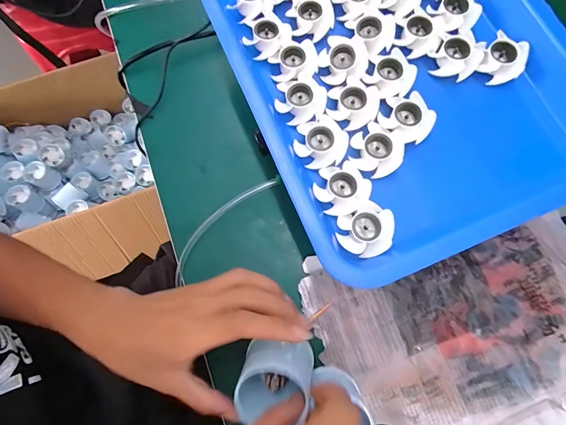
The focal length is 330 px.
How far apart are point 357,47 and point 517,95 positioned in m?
0.146

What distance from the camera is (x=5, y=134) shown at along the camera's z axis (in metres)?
0.779

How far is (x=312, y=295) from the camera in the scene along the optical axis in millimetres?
306

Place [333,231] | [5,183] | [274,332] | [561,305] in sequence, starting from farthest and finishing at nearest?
[5,183], [561,305], [333,231], [274,332]

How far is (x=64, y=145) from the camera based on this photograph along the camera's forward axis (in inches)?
33.62

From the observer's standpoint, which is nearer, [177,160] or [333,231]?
[333,231]

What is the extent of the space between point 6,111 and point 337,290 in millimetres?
937

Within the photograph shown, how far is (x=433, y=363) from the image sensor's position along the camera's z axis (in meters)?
0.300

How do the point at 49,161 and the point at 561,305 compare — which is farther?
the point at 49,161

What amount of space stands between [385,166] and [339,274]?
0.319ft

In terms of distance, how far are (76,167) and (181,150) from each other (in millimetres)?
625

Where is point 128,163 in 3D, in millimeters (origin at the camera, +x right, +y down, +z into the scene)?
(-399, -126, 851)

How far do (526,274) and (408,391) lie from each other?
151 millimetres

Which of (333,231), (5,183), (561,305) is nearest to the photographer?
(333,231)

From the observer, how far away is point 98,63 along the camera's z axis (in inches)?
30.15

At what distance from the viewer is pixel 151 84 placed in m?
0.417

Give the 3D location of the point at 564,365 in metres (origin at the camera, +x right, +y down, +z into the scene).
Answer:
(0.249, 0.135, 0.290)

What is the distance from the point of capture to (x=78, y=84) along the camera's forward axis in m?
0.797

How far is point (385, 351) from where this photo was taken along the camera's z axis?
30.1 cm

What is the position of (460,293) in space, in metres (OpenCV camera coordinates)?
(0.165, 0.075, 0.306)

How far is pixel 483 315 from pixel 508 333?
0.026m

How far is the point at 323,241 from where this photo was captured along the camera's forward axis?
0.249 m
